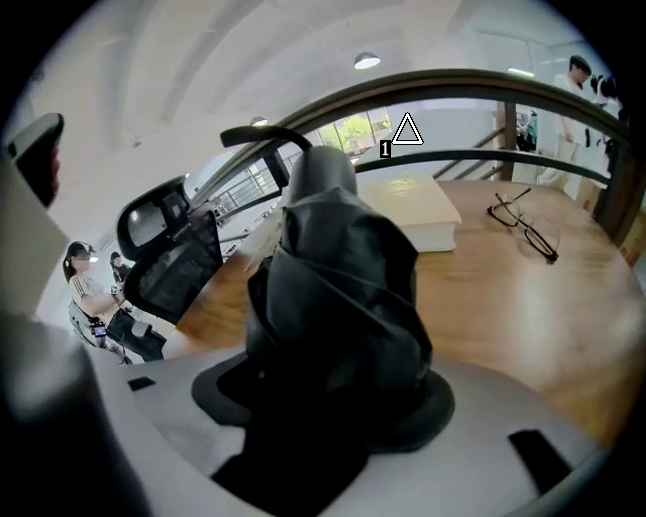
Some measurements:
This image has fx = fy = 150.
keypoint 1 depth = 111.6 centimetres
